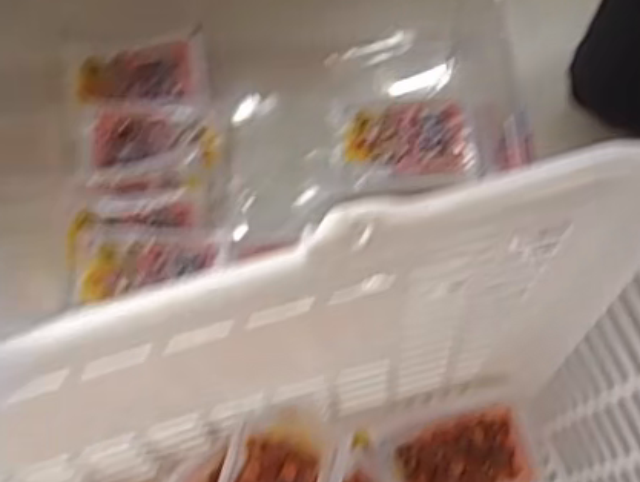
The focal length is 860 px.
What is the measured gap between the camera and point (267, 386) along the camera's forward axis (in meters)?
0.43

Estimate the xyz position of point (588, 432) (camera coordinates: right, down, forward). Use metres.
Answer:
(0.138, 0.098, 0.434)

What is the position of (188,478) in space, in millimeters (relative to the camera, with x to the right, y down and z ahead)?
(-67, 120, 432)

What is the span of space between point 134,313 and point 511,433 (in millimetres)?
261

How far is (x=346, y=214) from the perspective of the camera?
31.1 cm

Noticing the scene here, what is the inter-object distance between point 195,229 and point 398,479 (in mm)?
190

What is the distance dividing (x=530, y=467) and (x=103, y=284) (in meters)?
0.27

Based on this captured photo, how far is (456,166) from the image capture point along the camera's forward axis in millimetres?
552

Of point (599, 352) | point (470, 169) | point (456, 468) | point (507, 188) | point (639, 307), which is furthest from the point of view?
point (470, 169)

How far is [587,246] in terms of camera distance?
0.38m

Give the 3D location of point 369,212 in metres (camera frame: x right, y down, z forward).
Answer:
(0.018, -0.010, 0.310)

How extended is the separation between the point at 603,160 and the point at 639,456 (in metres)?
0.16

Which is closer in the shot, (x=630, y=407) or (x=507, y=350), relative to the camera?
(x=630, y=407)

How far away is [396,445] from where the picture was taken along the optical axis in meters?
0.48

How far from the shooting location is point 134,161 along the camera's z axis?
0.55m

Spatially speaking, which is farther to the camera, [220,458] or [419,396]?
[419,396]

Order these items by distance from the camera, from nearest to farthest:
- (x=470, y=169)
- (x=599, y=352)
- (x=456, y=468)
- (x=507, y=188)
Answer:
(x=507, y=188) < (x=599, y=352) < (x=456, y=468) < (x=470, y=169)

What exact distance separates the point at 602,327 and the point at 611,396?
3.7 cm

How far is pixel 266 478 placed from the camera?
0.43 meters

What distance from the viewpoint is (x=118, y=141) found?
0.56 meters

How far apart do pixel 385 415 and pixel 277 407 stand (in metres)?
0.08

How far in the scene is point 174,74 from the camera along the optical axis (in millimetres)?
576

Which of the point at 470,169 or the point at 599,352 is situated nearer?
the point at 599,352
